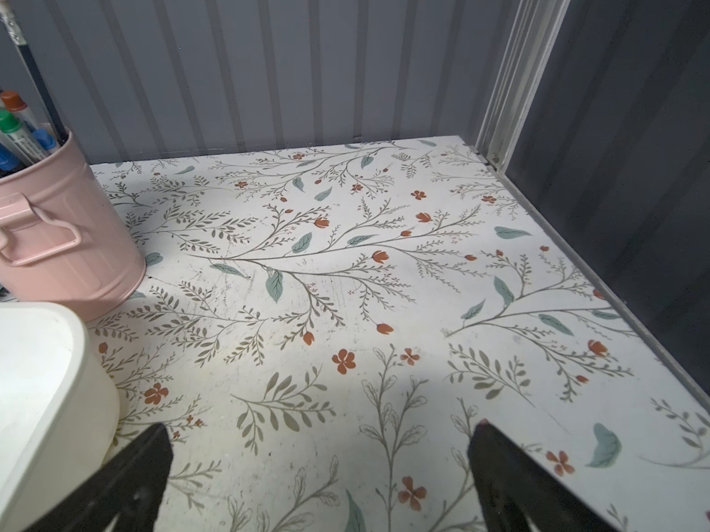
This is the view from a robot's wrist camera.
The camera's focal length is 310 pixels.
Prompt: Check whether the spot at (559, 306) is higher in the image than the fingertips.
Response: Yep.

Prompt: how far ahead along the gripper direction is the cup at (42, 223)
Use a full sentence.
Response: Moving straight along its axis, the tool tip reaches the level of the cup at (42, 223) after 11.9 cm.

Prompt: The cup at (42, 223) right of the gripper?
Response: nope

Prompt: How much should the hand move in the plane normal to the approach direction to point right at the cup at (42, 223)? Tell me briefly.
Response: Shift 17.9 cm left and 2.5 cm up.

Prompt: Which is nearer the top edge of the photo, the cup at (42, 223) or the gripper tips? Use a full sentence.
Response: The cup at (42, 223) is closer to the top edge than the gripper tips.

